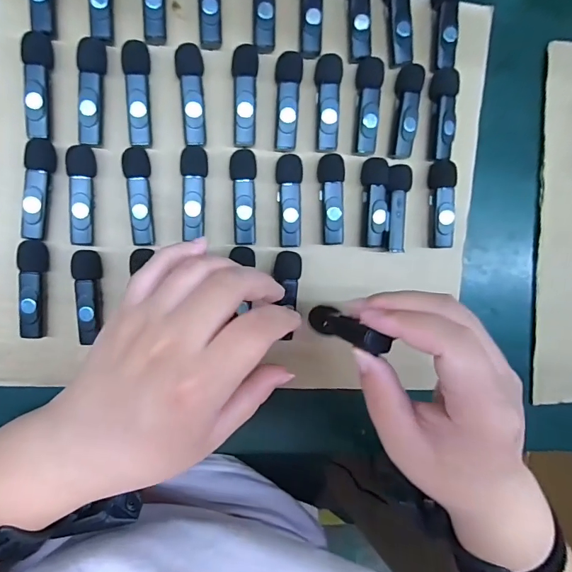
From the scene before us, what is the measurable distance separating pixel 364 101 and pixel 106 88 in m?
0.18

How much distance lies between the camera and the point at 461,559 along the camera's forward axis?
0.27m

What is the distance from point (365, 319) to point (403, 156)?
16.4 cm

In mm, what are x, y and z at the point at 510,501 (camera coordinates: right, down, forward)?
(112, 111, 232)

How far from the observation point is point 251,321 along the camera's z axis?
0.612 ft

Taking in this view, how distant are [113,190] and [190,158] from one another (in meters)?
0.06

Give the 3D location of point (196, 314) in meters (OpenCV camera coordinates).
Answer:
(-0.043, 0.013, 0.185)

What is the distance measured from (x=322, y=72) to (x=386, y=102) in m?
0.06

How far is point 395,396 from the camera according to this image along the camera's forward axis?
21.8 cm

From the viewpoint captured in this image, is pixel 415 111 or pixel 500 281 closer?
pixel 415 111

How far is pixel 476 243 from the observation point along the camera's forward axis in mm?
358

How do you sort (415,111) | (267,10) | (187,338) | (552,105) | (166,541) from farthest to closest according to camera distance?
(552,105) > (415,111) > (267,10) > (166,541) > (187,338)

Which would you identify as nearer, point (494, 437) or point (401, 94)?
point (494, 437)

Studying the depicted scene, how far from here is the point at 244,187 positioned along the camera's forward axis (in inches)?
11.20

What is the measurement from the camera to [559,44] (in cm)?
35.8

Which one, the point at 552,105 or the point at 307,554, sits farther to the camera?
the point at 552,105

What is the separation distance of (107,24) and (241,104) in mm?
100

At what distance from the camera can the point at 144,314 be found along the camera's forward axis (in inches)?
7.53

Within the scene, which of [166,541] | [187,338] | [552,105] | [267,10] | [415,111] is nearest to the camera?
[187,338]

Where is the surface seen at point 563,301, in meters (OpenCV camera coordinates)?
(0.225, 0.013, 0.383)

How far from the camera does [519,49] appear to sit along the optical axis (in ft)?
1.14

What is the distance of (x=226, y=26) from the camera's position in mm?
276

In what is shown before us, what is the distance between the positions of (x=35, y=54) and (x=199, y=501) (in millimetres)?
357
